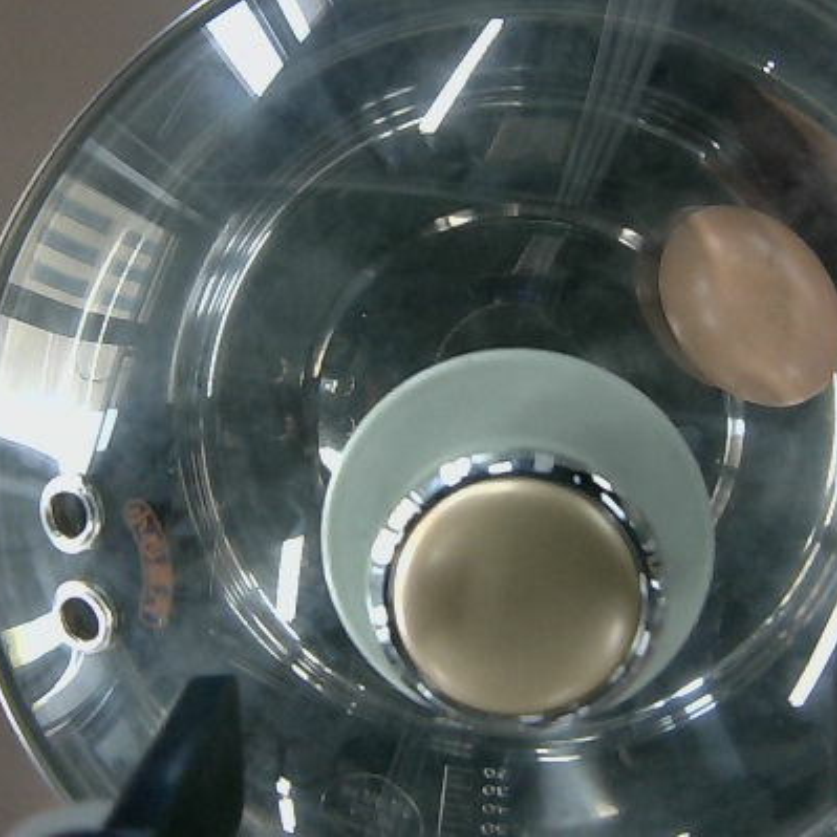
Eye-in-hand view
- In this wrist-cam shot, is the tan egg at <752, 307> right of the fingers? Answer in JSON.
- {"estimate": true}
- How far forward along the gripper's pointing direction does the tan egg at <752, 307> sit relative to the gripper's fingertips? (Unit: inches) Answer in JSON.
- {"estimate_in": 3.5}
